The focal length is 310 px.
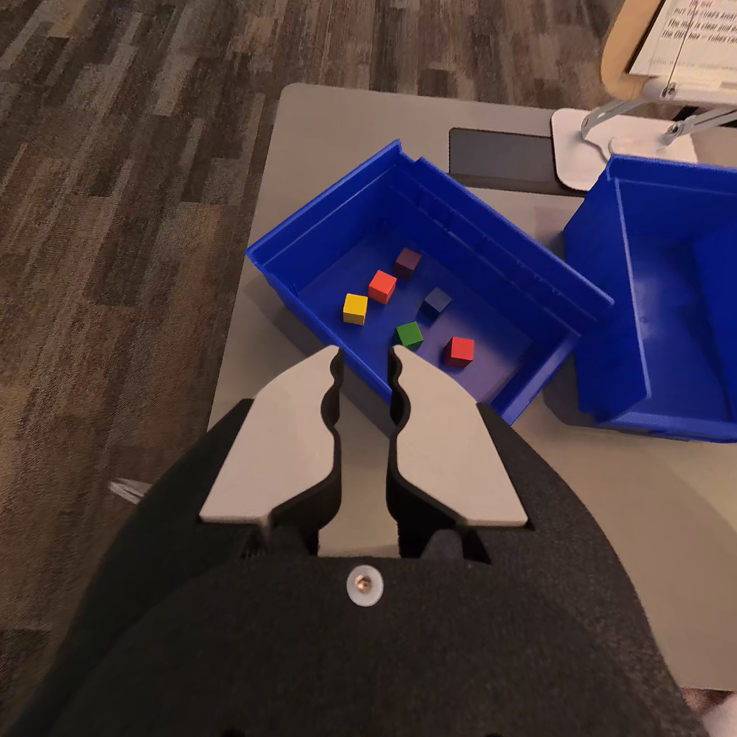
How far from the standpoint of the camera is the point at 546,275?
31.8 cm

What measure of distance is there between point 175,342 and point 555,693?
4.263ft

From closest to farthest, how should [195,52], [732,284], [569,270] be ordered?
[569,270]
[732,284]
[195,52]

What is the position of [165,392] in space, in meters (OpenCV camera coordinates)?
(-0.694, 0.082, 1.057)

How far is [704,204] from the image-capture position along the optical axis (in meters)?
0.383

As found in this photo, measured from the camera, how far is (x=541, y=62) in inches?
66.25

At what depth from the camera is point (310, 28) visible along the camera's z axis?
169.7cm

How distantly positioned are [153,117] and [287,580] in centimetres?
209.5

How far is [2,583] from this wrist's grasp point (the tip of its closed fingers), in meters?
1.415

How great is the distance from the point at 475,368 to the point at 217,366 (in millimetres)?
979

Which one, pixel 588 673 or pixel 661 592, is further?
pixel 661 592

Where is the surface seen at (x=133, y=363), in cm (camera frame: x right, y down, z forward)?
(-82.5, -1.7, 108.4)

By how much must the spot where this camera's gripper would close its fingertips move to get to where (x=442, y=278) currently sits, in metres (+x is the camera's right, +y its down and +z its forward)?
(0.098, -0.110, 0.260)

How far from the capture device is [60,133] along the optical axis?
1.393 m

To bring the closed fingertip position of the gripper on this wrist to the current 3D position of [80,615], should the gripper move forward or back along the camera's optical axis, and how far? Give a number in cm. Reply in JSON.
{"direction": "back", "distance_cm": 9.6}

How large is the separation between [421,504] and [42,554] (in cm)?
137.7

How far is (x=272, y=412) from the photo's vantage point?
0.090 metres

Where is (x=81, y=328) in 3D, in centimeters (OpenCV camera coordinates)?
(-103.5, -14.3, 111.6)

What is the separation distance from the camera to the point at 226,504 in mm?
65

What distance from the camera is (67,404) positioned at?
40.68 inches

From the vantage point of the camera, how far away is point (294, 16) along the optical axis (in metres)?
1.724

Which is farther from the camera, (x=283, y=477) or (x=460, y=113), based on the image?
(x=460, y=113)

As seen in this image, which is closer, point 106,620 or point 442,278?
point 106,620

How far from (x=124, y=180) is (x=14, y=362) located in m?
0.847

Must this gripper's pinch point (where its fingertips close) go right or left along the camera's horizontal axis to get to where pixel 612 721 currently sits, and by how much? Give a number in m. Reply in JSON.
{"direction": "right", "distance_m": 0.031}

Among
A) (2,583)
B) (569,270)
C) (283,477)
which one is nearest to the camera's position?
(283,477)

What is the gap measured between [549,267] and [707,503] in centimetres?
31.1
